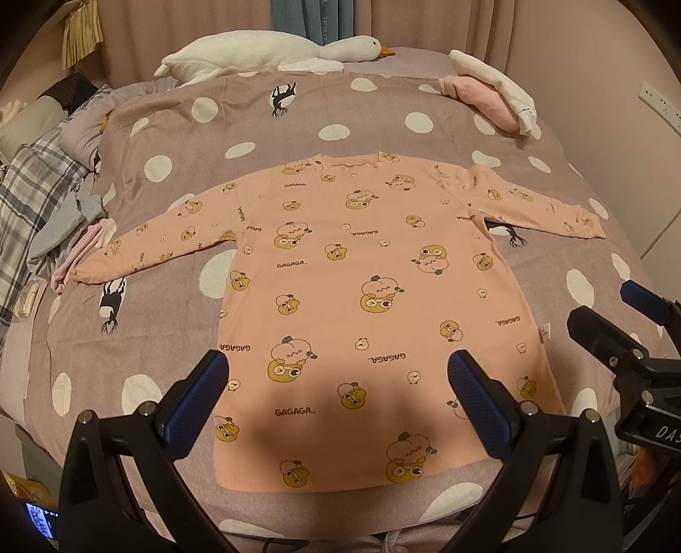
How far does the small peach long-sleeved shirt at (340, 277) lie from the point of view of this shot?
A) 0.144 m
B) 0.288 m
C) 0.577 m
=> B)
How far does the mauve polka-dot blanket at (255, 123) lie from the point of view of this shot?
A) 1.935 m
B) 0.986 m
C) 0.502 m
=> C)
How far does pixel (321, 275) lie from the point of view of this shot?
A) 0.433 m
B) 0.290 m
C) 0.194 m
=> B)
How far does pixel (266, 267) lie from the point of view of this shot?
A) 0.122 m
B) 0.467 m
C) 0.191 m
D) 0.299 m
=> D)
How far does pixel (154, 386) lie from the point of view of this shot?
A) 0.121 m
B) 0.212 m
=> B)
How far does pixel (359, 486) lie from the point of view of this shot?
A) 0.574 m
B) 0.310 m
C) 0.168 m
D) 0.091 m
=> C)
